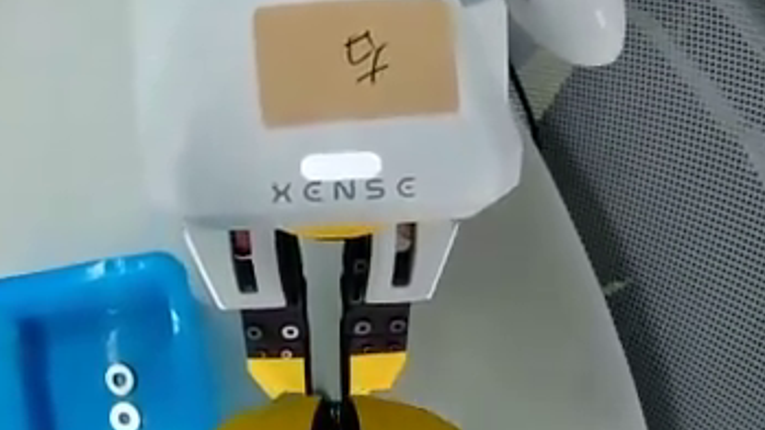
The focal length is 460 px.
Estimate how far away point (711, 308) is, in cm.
19.2
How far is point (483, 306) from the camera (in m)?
0.224
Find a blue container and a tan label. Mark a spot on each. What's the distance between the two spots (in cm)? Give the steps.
Blue container: pixel (38, 338), depth ≈ 20.0 cm
Tan label: pixel (334, 60), depth ≈ 5.4 cm
Gap in the image plane ≈ 18.1 cm
Depth gap = 20.0 - 5.4 = 14.6 cm
Total distance = √(gap in the image plane² + depth gap²) = √(18.1² + 14.6²) = 23.3 cm
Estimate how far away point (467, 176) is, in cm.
6.0
